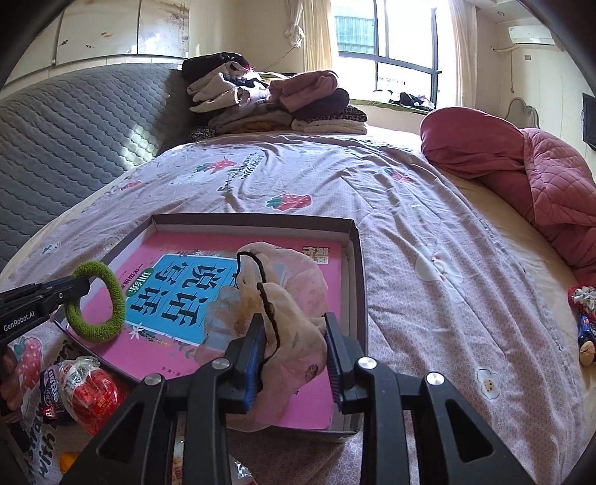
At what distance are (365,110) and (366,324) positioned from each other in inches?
110.42

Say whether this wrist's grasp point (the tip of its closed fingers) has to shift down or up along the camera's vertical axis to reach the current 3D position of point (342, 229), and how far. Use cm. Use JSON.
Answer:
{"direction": "up", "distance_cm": 7.4}

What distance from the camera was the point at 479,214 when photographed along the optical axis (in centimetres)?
34.5

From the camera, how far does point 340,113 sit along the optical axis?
0.967 m

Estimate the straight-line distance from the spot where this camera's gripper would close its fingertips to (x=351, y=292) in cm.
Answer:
8.8

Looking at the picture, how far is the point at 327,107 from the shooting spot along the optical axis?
3.053 feet

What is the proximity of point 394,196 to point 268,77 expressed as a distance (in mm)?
1627

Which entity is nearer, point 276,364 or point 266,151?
point 276,364

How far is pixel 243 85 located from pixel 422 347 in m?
1.460

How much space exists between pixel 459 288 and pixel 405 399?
0.200m

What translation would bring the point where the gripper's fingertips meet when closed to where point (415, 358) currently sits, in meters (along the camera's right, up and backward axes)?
(0.092, -0.039, -0.020)

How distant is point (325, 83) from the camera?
861mm

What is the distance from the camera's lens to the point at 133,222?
0.328 metres

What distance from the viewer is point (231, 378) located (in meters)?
0.070

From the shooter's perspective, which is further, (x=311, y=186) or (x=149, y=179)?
(x=149, y=179)

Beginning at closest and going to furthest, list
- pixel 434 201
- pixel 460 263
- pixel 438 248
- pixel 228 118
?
pixel 460 263 < pixel 438 248 < pixel 434 201 < pixel 228 118

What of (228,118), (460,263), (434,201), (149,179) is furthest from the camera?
(228,118)

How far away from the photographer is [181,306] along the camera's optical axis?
0.198 metres

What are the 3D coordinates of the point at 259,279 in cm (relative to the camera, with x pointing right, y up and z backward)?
(-2.0, -1.0, -12.2)

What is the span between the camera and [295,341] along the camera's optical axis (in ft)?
0.304

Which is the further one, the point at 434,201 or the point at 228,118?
the point at 228,118

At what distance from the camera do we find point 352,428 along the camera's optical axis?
9.3cm

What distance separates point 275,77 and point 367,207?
67.45 inches

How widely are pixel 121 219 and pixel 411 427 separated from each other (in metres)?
0.526

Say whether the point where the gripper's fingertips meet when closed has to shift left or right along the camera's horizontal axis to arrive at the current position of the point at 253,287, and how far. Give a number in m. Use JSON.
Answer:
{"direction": "left", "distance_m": 0.024}

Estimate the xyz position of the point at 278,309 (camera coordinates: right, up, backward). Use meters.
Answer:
(-0.008, -0.022, -0.105)

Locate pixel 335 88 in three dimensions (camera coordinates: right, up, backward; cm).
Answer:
(19.8, 85.0, -88.4)
